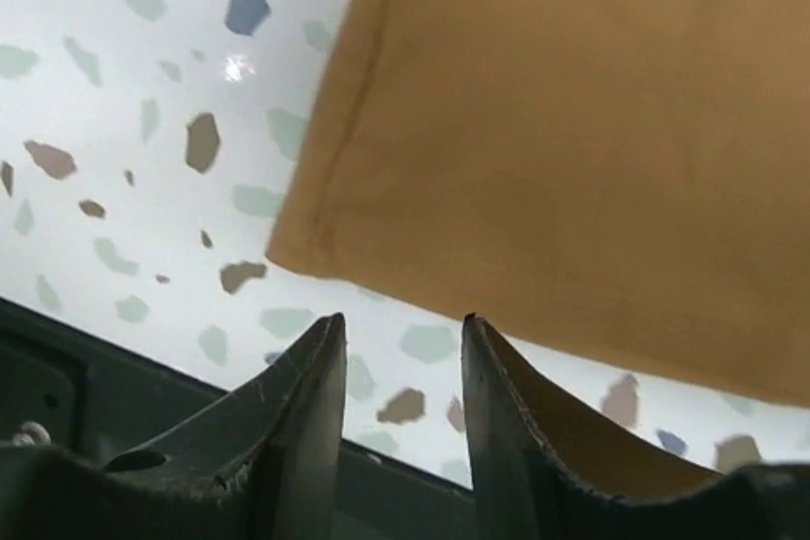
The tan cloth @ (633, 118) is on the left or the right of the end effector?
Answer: right
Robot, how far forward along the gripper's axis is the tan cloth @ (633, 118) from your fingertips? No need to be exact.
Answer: 7 cm
